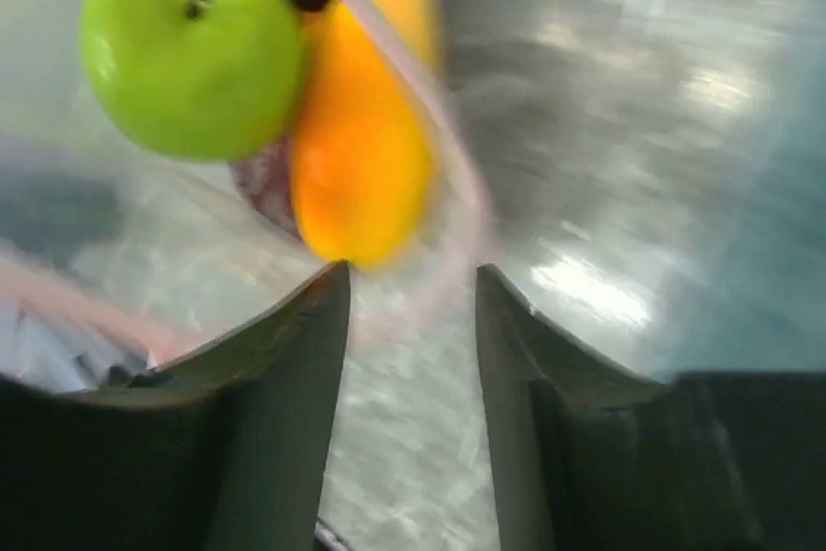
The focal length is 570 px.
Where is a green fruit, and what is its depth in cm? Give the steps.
Pixel: (194, 48)
Edge pixels: (82, 51), (304, 51)
Size in the image = 304 - 82 = 222 px
Physical size ≈ 7.4 cm
Depth = focal length * physical size / size in the image = 570 * 7.4 / 222 = 19.0 cm
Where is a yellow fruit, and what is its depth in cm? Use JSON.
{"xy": [362, 157], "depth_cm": 21.9}
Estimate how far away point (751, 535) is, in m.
0.029
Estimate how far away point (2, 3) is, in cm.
51.3
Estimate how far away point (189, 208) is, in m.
0.449
